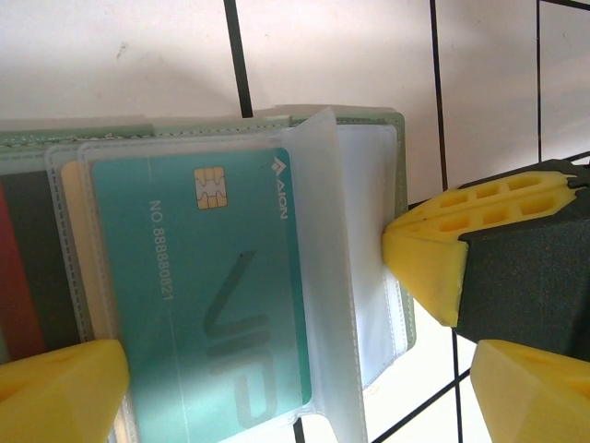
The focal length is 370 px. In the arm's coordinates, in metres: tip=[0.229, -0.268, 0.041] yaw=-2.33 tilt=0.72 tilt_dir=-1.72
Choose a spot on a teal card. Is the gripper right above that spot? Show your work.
Teal card: at (213, 287)
Spot straight below the gripper: (255, 330)
Offset right in the image ≈ -0.013 m
Offset up in the image ≈ 0.015 m
Image right, in the arm's axes = (cos(yaw), sin(yaw)) = (cos(-2.33), sin(-2.33)) = (-0.688, -0.725)
Image up, in the arm's axes = (-sin(yaw), cos(yaw)) = (0.725, -0.688)
Move = offset right × image right + offset up × image up = -0.013 × (-0.688, -0.725) + 0.015 × (0.725, -0.688) = (0.020, -0.001) m
Goal = tip + move = (0.229, -0.268) + (0.020, -0.001) = (0.249, -0.269) m
Distance to move = √(0.020² + (-0.001)²) = 0.02002 m
Lined up (within 0.02 m)? 0.02002 ≥ 0.02, so no
